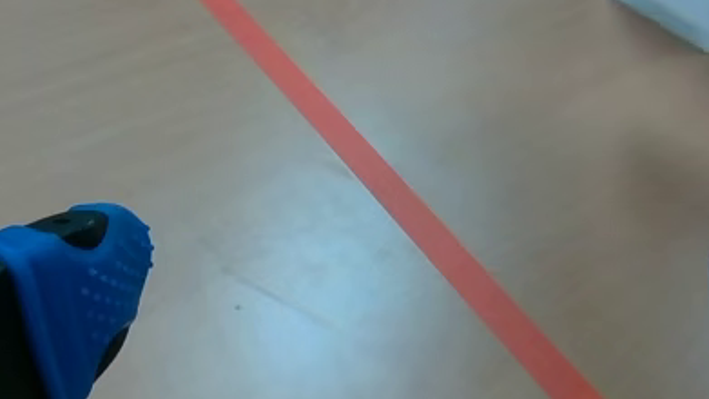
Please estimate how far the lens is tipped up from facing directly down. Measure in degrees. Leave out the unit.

39

